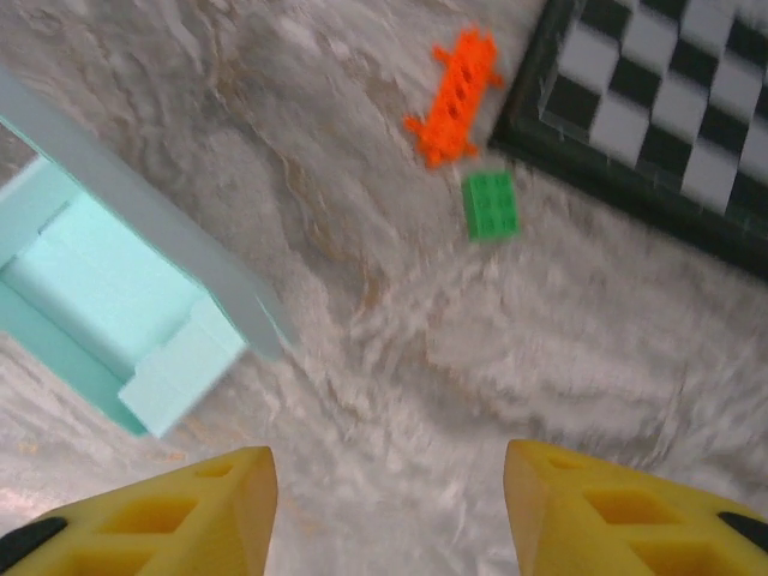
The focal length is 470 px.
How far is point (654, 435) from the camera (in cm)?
35.7
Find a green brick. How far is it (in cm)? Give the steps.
Location: (489, 192)
Edge pixels: (486, 173), (494, 239)
Span in pixels = √((494 - 486)² + (239 - 173)²) = 66 px
Real span ≈ 4.8 cm
Depth = focal length · real span / span in pixels = 470 · 4.8 / 66 = 34.2 cm
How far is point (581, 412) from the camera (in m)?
0.35
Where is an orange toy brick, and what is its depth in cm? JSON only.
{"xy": [444, 132], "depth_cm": 33.8}
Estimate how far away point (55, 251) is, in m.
0.30
